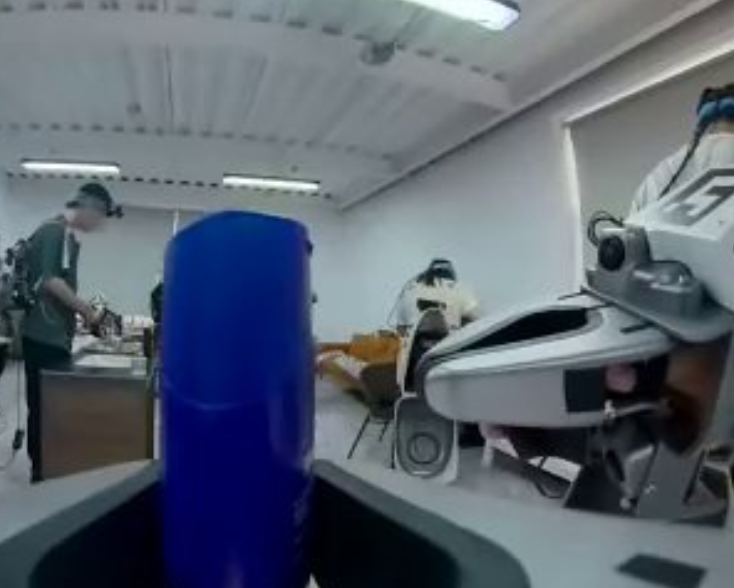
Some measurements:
Work out how far the point at column 224, row 40 is from the camera's viewpoint. -> Approximately 6.5 feet.
Of the two, the point at column 541, row 58 and the point at column 261, row 155, which is closest to the camera? -> The point at column 541, row 58 is closer to the camera.
Please give distance of the point at column 452, row 157 from the point at column 224, row 40. -> Around 8.9 feet, point to point.
The point at column 3, row 224 from the point at column 402, row 80, distance? -> ~16.2 feet
How far does the point at column 507, row 472 lie from the point of view of this shot? -> Somewhere near 8.8 feet.
Tell me whether the point at column 402, row 80 is closer to the camera than the point at column 3, row 224. -> yes
At what distance from the camera does the point at column 452, row 157 appear? -> I'd estimate 13.2 feet.
